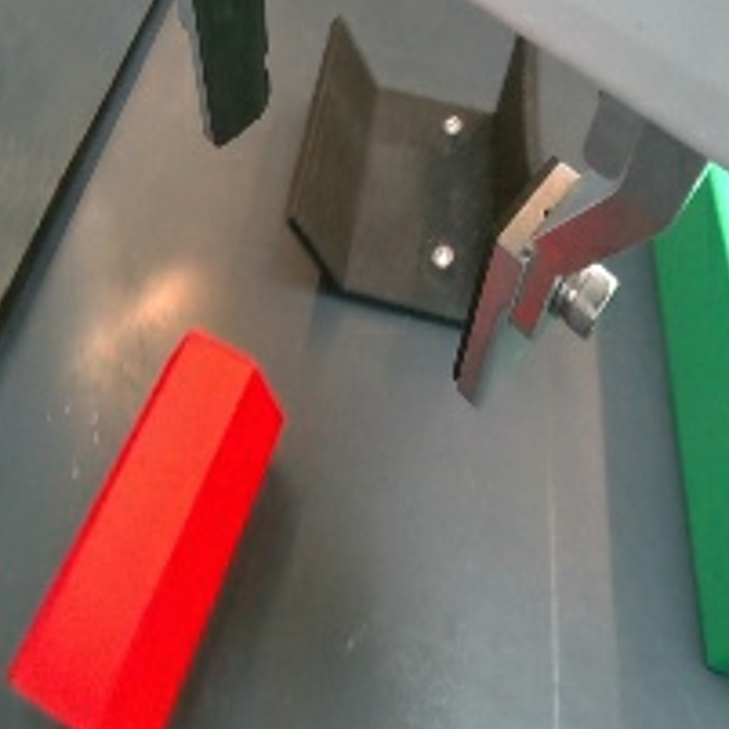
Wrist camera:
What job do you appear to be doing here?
Probably picking up or placing coloured blocks
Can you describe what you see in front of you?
A red block and a green block lie on a grey surface near a dark, open-ended metal bracket held down with two screws, with gripper fingers reaching in from the top.
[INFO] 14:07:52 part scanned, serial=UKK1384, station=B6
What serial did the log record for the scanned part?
The log recorded serial UKK1384.
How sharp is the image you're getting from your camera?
Slightly blurry and low-resolution
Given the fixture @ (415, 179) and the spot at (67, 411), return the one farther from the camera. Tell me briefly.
The fixture @ (415, 179) is further away.
